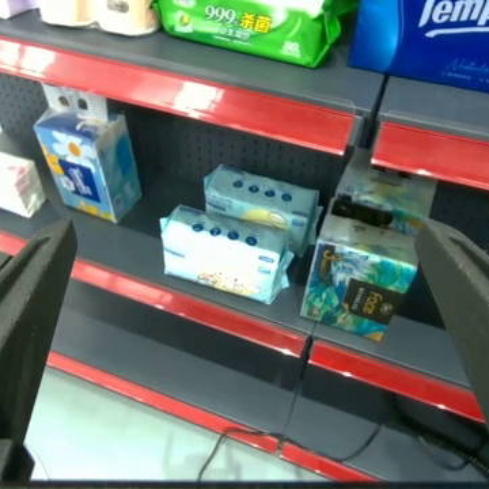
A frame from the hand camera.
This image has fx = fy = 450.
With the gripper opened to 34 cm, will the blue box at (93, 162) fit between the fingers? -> Yes.
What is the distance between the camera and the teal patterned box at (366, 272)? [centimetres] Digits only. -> 59.3
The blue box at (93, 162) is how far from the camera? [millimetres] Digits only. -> 756
